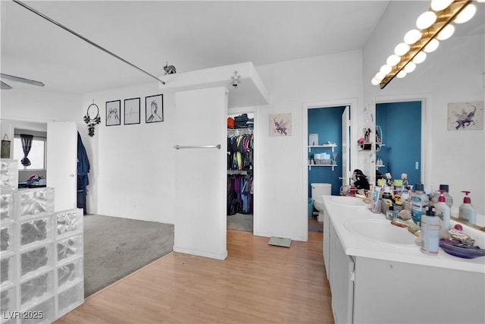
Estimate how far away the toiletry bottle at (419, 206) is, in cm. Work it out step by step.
Edges: (423, 185), (412, 219)
Actual size ~ 21.4 cm
Size in the image = sqrt((423 - 412)**2 + (219 - 185)**2) = 36 px
Focal length ~ 200 px
Distance = focal length * actual size / size in the image = 200 * 21.4 / 36 = 118.9 cm
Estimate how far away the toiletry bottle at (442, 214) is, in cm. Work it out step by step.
Edges: (439, 191), (447, 237)
Actual size ~ 23.3 cm
Size in the image = sqrt((447 - 439)**2 + (237 - 191)**2) = 47 px
Distance = focal length * actual size / size in the image = 200 * 23.3 / 47 = 99.1 cm
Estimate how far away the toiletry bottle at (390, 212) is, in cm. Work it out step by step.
Edges: (390, 205), (390, 220)
Actual size ~ 9.9 cm
Size in the image = 220 - 205 = 15 px
Distance = focal length * actual size / size in the image = 200 * 9.9 / 15 = 132.0 cm
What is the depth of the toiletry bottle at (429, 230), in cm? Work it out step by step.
Edges: (431, 205), (429, 253)
Actual size ~ 20.1 cm
Size in the image = sqrt((431 - 429)**2 + (253 - 205)**2) = 48 px
Distance = focal length * actual size / size in the image = 200 * 20.1 / 48 = 83.8 cm
